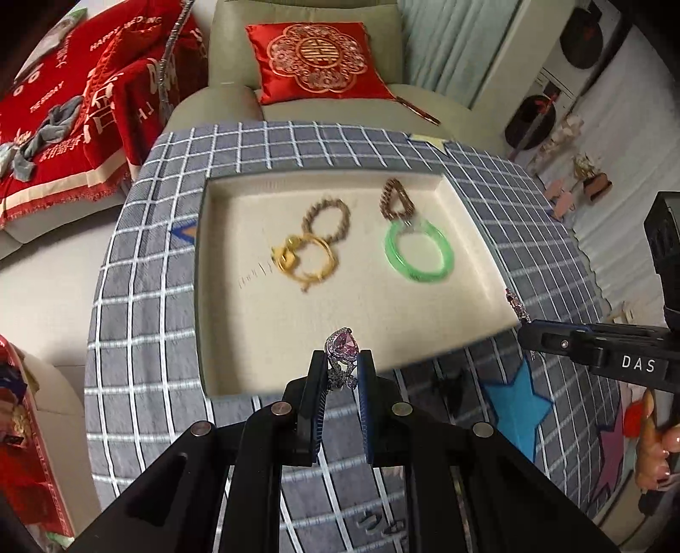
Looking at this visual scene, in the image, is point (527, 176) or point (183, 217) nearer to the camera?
point (183, 217)

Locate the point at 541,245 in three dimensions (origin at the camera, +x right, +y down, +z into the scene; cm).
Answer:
(33.9, -7.8, 34.9)

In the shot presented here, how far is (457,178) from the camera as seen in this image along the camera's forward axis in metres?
0.37

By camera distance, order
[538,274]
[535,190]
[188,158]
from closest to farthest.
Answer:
1. [188,158]
2. [538,274]
3. [535,190]

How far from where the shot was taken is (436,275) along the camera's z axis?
0.26 metres

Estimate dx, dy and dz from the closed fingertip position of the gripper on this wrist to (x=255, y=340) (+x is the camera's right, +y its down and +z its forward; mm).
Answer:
(-70, 5, 69)

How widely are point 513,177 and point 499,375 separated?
0.43 metres

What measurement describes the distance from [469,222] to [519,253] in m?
0.12

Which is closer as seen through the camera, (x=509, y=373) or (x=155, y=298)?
(x=155, y=298)

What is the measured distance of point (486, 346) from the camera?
0.793ft

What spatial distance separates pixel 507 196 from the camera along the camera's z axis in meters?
0.39

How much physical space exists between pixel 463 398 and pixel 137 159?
2.987ft

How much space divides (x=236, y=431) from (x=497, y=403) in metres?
0.25

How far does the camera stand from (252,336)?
0.20m

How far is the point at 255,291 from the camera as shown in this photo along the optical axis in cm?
21.8

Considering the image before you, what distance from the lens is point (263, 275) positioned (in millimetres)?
226

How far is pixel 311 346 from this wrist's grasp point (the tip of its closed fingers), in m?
0.08

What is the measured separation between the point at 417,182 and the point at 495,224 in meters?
0.14

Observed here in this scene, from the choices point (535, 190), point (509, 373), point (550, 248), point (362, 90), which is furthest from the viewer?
point (362, 90)

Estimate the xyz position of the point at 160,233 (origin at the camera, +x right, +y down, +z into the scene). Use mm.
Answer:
(-197, -61, 228)

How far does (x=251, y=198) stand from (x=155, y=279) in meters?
0.14

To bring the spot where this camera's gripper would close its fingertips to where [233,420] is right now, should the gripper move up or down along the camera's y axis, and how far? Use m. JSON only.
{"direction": "down", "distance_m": 0.065}

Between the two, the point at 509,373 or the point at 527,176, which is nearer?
the point at 509,373

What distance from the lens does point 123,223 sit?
21.9 centimetres

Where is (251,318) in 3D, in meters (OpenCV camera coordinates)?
(-0.076, 0.023, 0.207)

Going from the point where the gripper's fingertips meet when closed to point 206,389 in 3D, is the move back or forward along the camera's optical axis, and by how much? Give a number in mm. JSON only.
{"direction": "forward", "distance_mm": 19}

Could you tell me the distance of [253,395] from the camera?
183 millimetres
